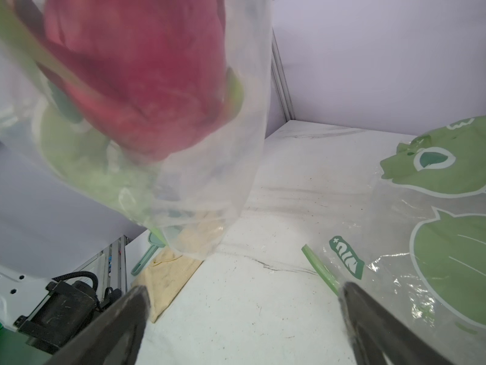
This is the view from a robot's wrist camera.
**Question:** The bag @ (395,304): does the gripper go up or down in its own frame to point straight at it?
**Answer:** Down.

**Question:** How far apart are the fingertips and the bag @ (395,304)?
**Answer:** Approx. 21.2 cm.

